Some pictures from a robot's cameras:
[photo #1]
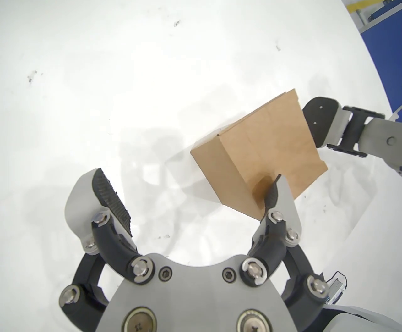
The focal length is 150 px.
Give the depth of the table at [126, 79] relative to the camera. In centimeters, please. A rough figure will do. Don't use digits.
Sixteen centimetres
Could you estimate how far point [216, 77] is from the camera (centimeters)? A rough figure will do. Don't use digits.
Nineteen centimetres
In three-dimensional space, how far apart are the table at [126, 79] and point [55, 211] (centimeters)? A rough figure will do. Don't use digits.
Sixteen centimetres
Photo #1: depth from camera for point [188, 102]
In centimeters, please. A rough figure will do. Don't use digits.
Eighteen centimetres
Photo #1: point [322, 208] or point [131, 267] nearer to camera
Point [131, 267]
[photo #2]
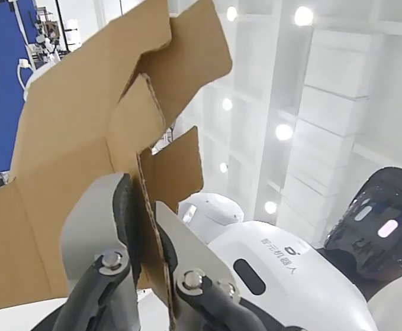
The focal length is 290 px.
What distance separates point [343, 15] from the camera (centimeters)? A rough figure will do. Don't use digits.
Four hundred forty-eight centimetres
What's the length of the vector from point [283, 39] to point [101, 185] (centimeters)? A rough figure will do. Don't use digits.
Five hundred seventy-two centimetres
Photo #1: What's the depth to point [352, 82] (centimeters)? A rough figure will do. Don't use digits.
Twenty-eight centimetres
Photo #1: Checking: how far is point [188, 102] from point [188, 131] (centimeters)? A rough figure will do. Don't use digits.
Four centimetres
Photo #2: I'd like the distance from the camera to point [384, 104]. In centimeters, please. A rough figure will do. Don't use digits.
Four hundred thirty-nine centimetres
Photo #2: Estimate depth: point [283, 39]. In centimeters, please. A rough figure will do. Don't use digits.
Five hundred twenty-three centimetres
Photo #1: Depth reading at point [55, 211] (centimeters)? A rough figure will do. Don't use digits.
Fourteen centimetres
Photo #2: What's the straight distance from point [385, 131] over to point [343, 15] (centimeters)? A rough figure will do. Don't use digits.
One hundred seventy-six centimetres
